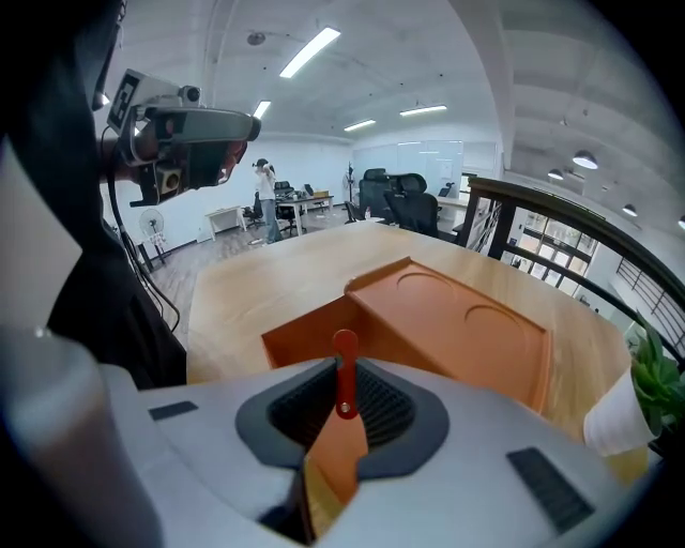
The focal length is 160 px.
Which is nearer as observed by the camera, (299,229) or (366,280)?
(366,280)

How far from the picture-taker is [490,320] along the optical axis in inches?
6.07

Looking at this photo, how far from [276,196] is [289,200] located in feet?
1.72

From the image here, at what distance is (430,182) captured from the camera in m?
4.04

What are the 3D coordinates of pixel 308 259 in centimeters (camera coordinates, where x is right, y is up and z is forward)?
(-10.5, 5.1, 47.3)

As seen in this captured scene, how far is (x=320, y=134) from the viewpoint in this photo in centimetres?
453.5

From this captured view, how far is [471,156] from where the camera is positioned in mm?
3109

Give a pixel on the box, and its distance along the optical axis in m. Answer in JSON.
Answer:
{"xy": [310, 334], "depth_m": 0.211}

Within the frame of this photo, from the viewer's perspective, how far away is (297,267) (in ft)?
1.43

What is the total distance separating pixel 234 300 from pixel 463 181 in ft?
18.18

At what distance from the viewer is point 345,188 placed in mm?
5663

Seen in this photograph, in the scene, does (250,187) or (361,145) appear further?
(361,145)

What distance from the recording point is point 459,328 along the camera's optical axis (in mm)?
155

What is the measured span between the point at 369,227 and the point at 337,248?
0.30 metres

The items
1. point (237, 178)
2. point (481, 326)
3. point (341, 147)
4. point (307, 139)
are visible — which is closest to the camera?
point (481, 326)

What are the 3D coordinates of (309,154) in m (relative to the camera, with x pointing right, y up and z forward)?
(-1.163, 4.173, 4.685)

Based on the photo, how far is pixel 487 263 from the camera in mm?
419

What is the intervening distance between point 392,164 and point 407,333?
230.95 inches
